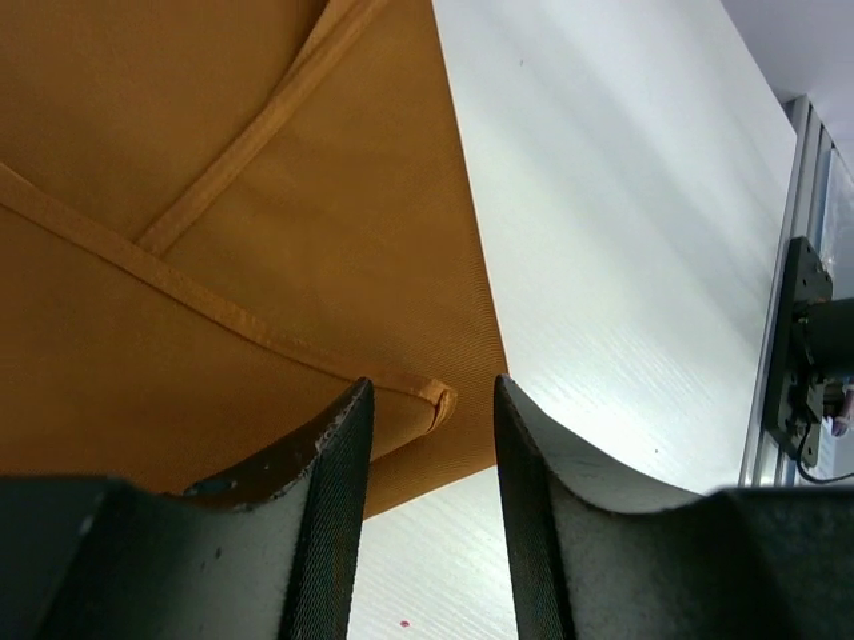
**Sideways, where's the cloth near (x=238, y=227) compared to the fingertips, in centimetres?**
6.5 cm left, more or less.

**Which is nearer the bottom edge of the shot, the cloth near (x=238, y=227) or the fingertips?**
The fingertips are nearer the bottom of the shot than the cloth near (x=238, y=227).

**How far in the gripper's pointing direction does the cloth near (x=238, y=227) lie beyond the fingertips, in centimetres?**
The cloth near (x=238, y=227) is 5.7 cm ahead.

